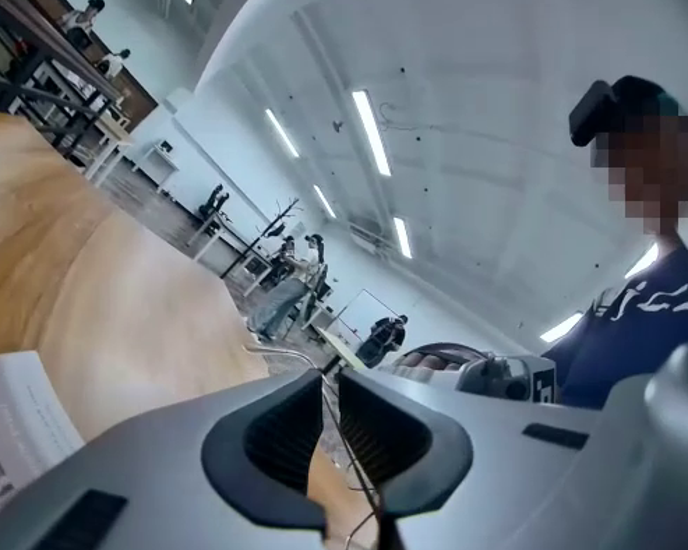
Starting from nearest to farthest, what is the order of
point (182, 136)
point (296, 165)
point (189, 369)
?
point (189, 369) < point (182, 136) < point (296, 165)

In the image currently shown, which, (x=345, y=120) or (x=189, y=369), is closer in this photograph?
(x=189, y=369)

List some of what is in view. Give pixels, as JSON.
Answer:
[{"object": "glasses", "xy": [352, 452]}]

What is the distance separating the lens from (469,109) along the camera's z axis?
1.961 metres

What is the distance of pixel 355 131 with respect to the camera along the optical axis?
3328 mm

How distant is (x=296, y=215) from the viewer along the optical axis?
599.3cm

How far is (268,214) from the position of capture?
18.759 feet

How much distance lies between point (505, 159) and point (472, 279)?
3.284 metres

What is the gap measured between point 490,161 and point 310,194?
190.13 inches

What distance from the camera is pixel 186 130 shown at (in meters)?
3.373

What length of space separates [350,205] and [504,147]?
4.408 metres

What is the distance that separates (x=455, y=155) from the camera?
2.678 meters

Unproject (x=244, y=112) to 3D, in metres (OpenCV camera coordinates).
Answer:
(-2.293, -3.855, 3.903)

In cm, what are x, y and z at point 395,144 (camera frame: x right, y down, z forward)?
(91.6, -224.0, 325.0)

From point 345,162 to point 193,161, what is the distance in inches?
141.82

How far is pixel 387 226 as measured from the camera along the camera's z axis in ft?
17.753

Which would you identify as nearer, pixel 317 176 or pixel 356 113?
pixel 356 113

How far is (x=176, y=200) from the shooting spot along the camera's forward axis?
4.079m
